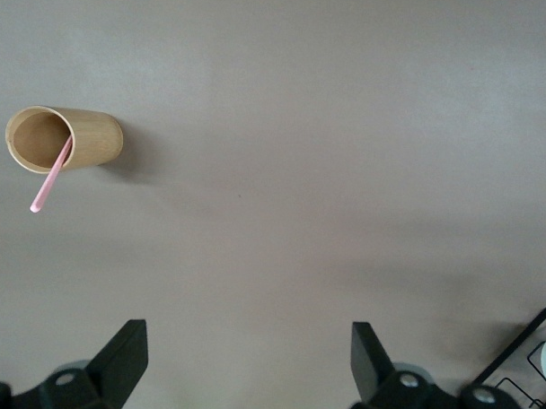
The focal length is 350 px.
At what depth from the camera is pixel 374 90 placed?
502mm

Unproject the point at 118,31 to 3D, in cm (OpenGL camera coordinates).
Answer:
(-22.2, 24.9, -49.8)

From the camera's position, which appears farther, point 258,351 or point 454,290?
point 258,351

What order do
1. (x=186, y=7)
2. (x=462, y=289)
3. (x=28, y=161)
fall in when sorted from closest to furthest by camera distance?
(x=28, y=161) → (x=186, y=7) → (x=462, y=289)

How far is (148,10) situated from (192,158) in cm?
21.7

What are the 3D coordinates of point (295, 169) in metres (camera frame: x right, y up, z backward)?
(0.034, 0.054, -0.531)

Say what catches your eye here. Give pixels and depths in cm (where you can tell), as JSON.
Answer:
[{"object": "tan cup", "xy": [63, 138]}, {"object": "chopstick", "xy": [51, 177], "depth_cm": 38.8}]

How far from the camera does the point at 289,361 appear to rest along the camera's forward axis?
60.3 cm

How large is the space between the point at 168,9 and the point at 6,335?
61.3 cm

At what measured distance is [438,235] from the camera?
544 millimetres

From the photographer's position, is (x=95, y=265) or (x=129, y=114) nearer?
(x=129, y=114)

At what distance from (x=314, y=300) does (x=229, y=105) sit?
341 mm

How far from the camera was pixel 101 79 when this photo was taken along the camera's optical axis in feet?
1.684

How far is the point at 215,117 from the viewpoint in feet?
1.702

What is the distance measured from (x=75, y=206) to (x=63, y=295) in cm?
16.2

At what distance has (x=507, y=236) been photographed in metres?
0.540

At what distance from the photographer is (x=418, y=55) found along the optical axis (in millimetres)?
489

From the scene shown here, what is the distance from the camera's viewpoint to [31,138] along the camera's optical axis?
0.440 m
